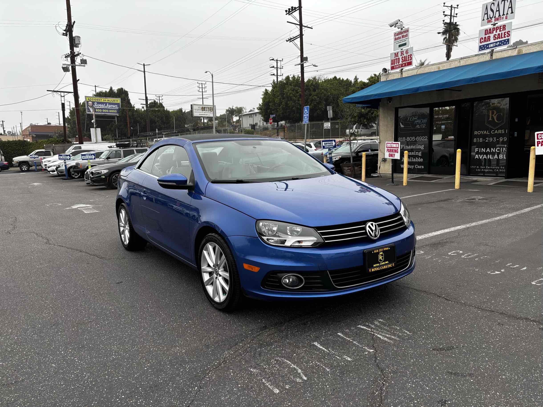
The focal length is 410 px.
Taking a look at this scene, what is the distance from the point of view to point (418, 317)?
11.3 feet

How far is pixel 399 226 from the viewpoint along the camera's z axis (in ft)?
11.8

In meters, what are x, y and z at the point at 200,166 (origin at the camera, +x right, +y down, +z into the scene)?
(-0.72, -0.38, 4.20)

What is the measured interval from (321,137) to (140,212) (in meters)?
38.3

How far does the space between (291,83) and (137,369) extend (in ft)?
239

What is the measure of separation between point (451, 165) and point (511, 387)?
44.0ft

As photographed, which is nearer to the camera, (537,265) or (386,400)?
(386,400)

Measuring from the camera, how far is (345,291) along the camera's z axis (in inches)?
127

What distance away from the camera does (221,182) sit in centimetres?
398

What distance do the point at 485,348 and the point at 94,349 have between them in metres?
2.84

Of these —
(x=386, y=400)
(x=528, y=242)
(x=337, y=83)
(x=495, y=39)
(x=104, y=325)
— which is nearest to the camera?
(x=386, y=400)

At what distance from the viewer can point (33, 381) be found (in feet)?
8.83

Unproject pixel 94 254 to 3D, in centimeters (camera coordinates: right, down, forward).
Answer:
(-250, 72, 585)

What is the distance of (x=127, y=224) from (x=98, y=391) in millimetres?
3452

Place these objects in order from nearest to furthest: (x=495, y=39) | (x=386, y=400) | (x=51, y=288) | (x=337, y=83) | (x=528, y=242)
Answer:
(x=386, y=400) < (x=51, y=288) < (x=528, y=242) < (x=495, y=39) < (x=337, y=83)

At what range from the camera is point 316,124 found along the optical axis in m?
43.1

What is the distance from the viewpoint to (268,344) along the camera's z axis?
3.06m

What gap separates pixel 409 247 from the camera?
361 centimetres

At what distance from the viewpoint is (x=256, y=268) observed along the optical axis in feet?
10.5

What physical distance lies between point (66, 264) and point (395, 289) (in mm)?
4113

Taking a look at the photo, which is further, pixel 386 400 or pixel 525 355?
pixel 525 355

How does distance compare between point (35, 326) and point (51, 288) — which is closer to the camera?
point (35, 326)

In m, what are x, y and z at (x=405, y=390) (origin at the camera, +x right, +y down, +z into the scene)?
(0.80, 1.12, 2.47)
